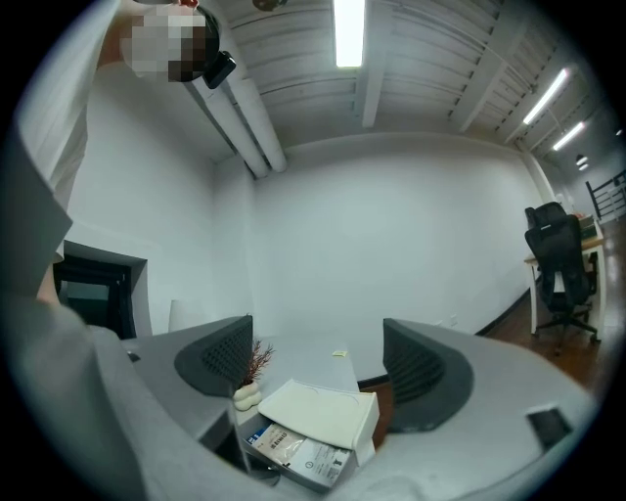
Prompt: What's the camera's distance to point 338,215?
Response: Around 1.3 m.

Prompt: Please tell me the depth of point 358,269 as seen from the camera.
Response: Estimated at 1.2 m.

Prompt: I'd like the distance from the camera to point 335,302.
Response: About 1.2 m from the camera.

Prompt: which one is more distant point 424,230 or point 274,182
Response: Looks like point 274,182.

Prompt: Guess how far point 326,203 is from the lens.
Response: Roughly 1.4 m from the viewpoint.

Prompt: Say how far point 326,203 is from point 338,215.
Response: roughly 0.2 m

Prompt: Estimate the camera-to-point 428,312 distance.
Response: 1.1 m from the camera.

